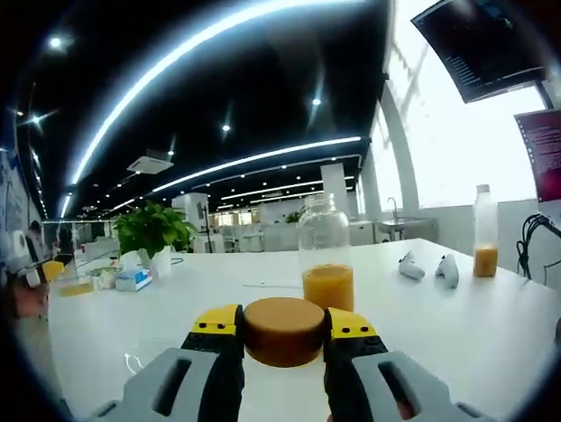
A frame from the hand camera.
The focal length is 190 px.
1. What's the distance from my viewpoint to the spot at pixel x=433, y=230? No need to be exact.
~142 centimeters
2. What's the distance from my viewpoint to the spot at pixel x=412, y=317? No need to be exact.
~22 centimeters
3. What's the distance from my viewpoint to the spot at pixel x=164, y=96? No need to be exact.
~215 centimeters
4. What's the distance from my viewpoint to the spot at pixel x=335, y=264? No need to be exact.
~21 centimeters
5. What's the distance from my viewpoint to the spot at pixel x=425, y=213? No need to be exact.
~161 centimeters
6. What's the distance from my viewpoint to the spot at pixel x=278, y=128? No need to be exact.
~378 centimeters
